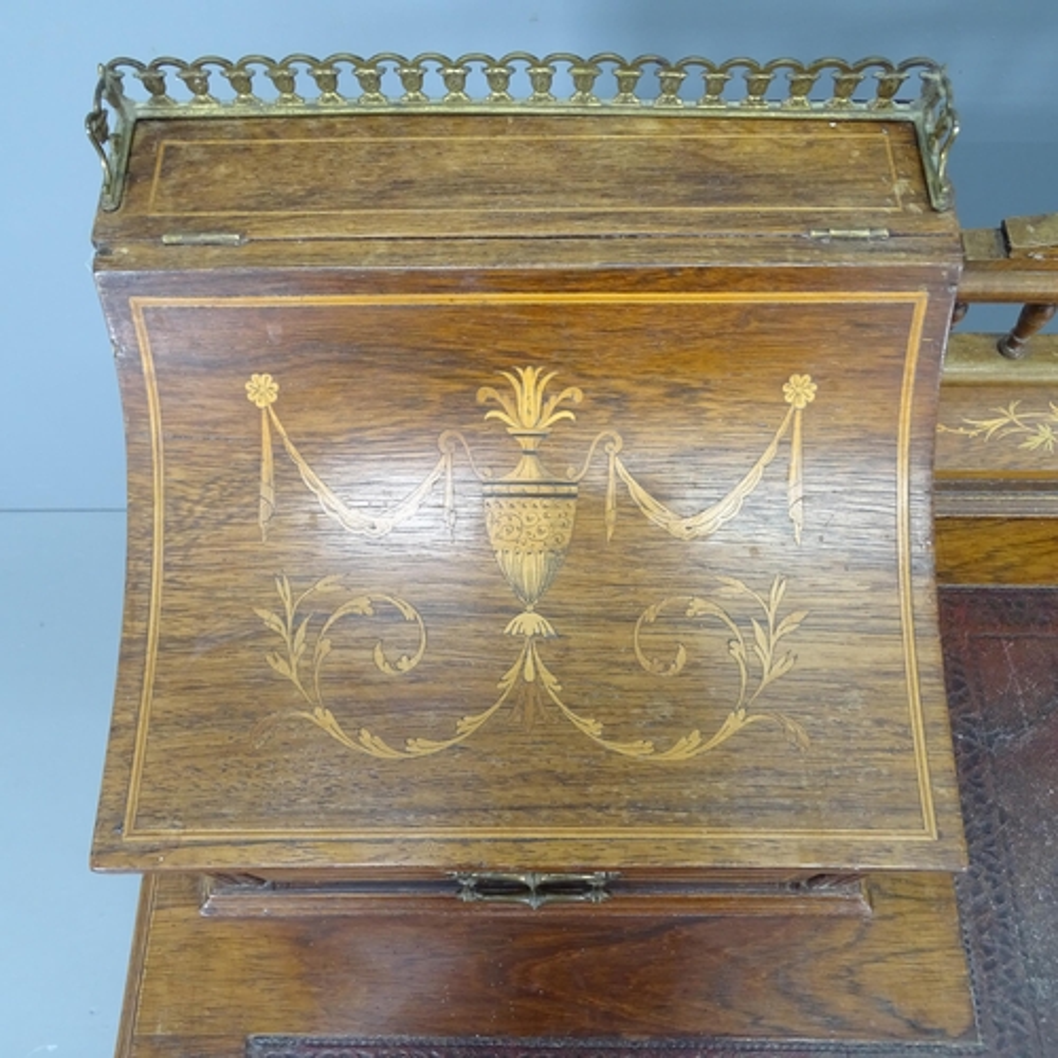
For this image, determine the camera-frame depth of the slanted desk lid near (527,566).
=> approx. 0.680 meters
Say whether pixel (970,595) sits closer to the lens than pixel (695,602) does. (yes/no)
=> no
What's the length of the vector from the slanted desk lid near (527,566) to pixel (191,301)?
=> approx. 0.157 meters
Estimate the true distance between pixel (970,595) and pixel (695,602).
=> approx. 0.248 meters
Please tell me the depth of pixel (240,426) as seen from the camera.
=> approx. 0.681 meters
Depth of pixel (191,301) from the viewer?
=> approx. 0.659 meters
